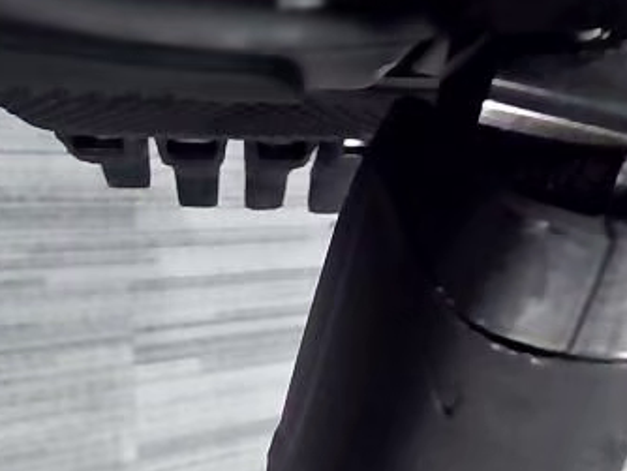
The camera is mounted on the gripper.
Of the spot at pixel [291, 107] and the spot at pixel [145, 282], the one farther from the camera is the spot at pixel [145, 282].
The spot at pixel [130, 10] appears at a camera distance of 4.8 cm.
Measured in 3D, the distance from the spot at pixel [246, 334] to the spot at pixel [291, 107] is 65.6 cm.
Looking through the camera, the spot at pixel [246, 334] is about 70.8 cm away.
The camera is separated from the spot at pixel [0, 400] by 56.5 cm.
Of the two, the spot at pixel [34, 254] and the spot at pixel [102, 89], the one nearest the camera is the spot at pixel [102, 89].
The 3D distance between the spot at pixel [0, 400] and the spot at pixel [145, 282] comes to 19.9 cm.
